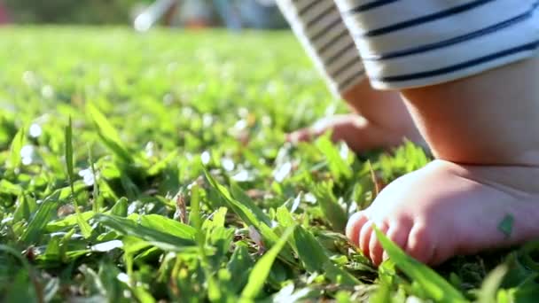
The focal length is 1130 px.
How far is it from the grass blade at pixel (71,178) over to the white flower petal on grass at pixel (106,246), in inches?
2.3 inches.

